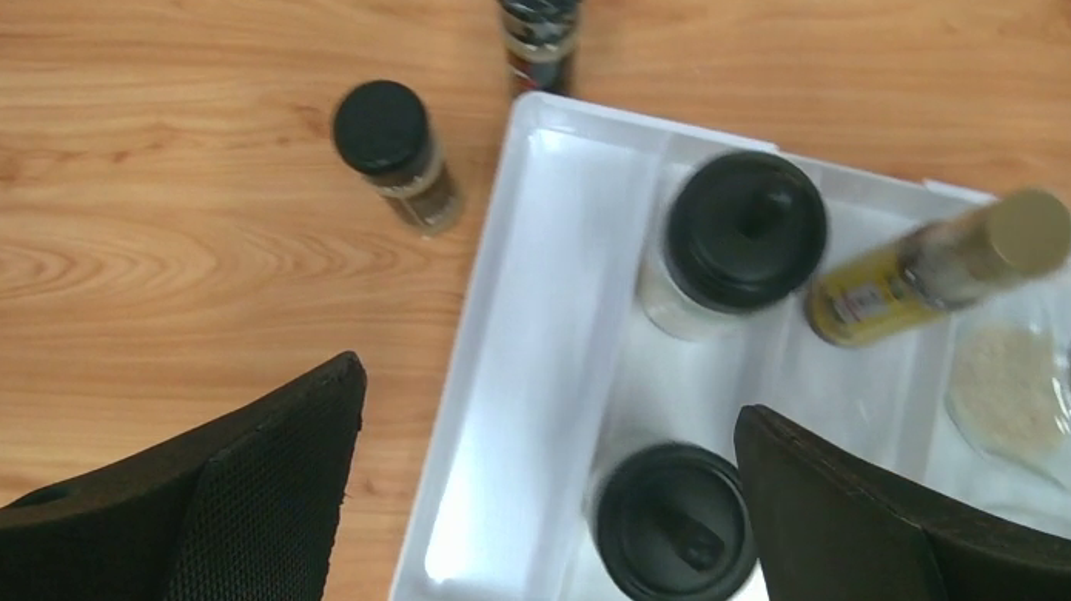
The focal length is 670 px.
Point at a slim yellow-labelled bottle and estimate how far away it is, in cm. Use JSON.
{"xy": [977, 253], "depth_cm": 21.6}
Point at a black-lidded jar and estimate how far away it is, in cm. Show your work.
Position in the image: (382, 134)
Endpoints: (373, 185), (431, 128)
Size in pixels = √((431 − 373)² + (185 − 128)²) = 81 px
Real size ≈ 3.5 cm
Depth = focal length × real size / size in pixels = 670 × 3.5 / 81 = 29.0 cm
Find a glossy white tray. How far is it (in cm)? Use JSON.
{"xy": [574, 378], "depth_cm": 36.1}
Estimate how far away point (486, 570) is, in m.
0.348
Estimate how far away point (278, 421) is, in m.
0.110
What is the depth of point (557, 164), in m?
0.375
